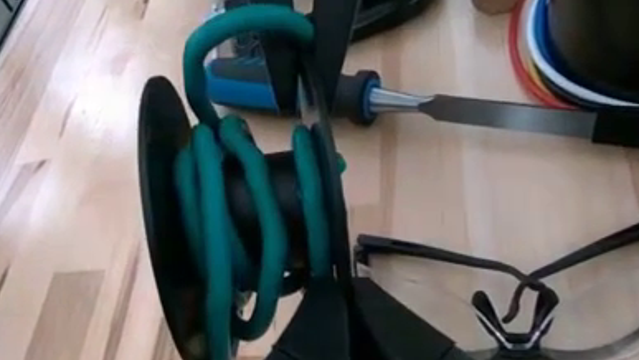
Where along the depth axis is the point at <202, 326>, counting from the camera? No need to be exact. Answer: 11 cm
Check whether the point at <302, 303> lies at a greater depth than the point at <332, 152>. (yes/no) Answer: no
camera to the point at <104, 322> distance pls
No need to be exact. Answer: 30 cm
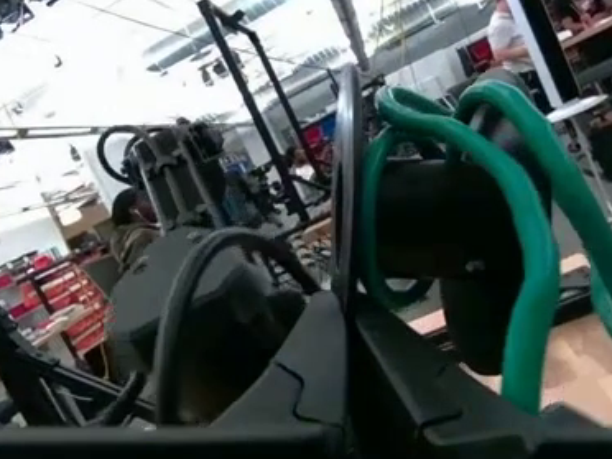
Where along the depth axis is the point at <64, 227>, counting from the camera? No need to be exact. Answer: 521 cm
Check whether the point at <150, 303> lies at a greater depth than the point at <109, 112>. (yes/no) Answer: no
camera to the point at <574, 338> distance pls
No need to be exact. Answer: 58 cm
